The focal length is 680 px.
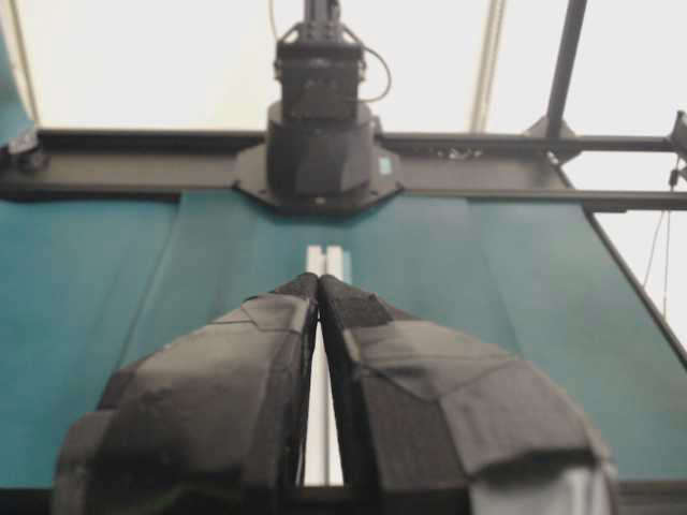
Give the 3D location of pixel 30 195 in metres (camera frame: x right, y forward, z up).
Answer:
(-0.343, 0.776, 0.065)

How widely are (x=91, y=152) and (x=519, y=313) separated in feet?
1.89

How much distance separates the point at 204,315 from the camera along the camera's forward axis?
58.2 cm

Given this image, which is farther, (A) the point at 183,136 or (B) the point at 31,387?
(A) the point at 183,136

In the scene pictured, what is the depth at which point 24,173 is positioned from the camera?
82.0 cm

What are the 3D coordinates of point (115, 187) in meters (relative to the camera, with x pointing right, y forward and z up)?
(-0.246, 0.778, 0.075)

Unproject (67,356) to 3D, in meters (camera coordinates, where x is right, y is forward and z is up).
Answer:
(-0.209, 0.540, -0.082)

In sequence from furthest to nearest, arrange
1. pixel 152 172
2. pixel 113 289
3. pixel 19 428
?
pixel 152 172, pixel 113 289, pixel 19 428

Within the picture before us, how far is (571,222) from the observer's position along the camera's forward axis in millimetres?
752

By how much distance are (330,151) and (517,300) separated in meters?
0.26

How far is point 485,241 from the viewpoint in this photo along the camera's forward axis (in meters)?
0.71

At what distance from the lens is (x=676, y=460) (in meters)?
0.46

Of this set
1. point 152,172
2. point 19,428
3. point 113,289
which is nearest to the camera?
point 19,428

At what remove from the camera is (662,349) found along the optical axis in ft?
1.87

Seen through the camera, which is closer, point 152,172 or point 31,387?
point 31,387

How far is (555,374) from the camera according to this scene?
0.54 m

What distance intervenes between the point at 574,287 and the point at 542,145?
0.33m

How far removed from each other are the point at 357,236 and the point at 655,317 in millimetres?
290

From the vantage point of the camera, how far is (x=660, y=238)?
29.41 inches

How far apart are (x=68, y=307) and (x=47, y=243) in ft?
0.40

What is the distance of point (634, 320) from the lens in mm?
602

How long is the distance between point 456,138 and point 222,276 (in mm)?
418

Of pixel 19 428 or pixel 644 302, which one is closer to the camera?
pixel 19 428
